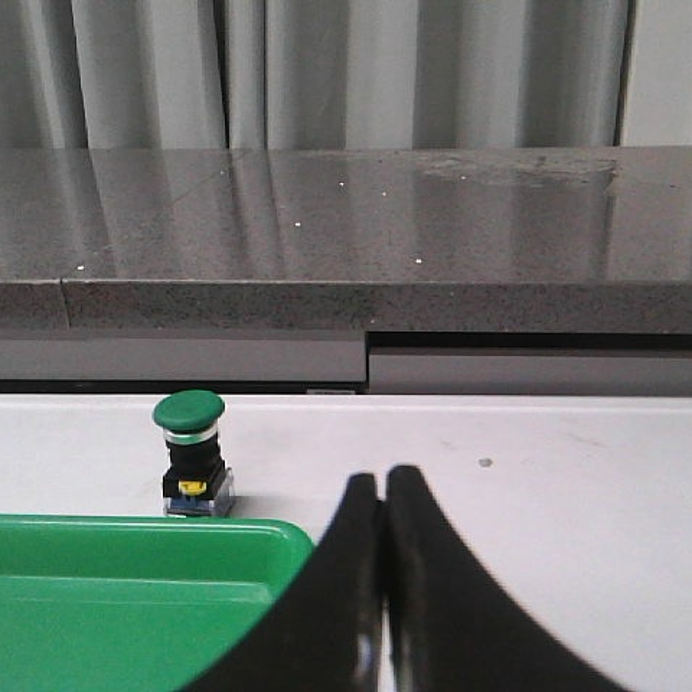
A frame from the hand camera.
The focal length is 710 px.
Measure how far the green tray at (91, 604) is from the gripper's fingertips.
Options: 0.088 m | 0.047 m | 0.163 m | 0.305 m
0.305 m
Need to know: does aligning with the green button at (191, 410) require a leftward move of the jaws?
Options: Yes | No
Yes
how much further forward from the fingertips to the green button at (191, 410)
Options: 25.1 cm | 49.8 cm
25.1 cm
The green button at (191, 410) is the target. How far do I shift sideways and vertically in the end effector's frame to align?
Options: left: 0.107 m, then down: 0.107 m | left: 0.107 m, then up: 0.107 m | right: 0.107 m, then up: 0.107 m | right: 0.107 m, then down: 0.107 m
left: 0.107 m, then down: 0.107 m
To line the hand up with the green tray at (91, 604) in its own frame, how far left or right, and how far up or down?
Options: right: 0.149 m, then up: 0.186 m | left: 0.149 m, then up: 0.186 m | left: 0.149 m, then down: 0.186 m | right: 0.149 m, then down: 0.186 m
left: 0.149 m, then down: 0.186 m
